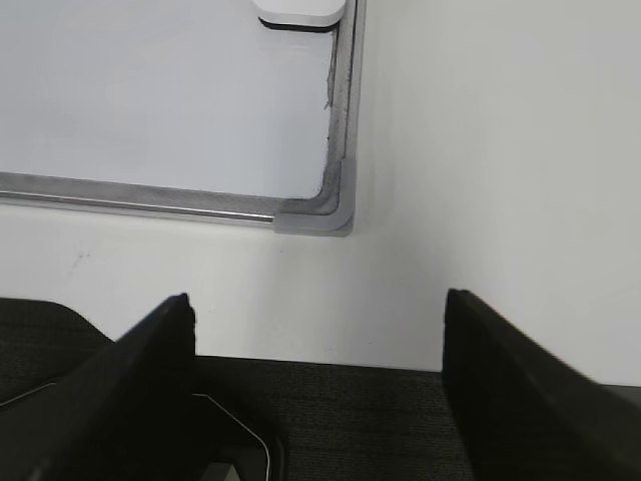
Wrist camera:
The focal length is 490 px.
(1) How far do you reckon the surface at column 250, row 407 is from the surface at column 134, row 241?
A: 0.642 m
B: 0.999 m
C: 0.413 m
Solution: A
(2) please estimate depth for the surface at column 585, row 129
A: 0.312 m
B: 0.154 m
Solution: A
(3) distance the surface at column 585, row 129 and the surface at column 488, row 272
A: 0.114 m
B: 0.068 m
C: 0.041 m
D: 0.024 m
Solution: A
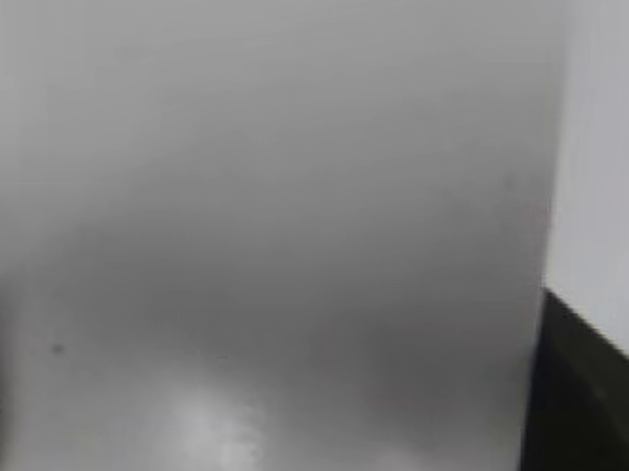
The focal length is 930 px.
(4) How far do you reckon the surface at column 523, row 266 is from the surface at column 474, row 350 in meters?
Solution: 0.010 m
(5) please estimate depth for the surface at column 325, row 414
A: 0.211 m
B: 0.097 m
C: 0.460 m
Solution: B
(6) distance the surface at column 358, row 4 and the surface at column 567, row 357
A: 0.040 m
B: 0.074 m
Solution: A
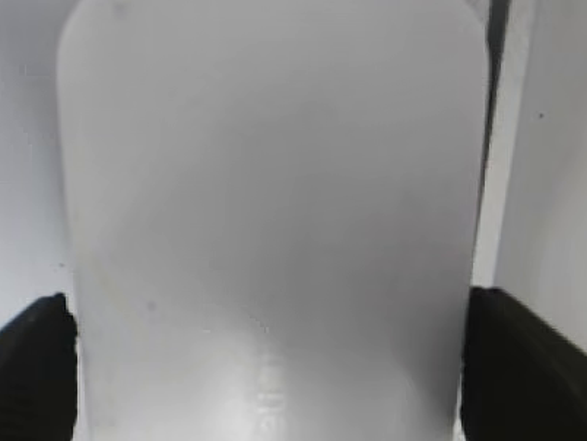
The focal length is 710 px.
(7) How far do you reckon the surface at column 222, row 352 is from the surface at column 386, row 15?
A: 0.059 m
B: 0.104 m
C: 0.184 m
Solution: A
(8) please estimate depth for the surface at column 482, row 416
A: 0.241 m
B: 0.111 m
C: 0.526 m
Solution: B
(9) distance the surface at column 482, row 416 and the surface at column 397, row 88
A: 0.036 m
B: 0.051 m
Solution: B
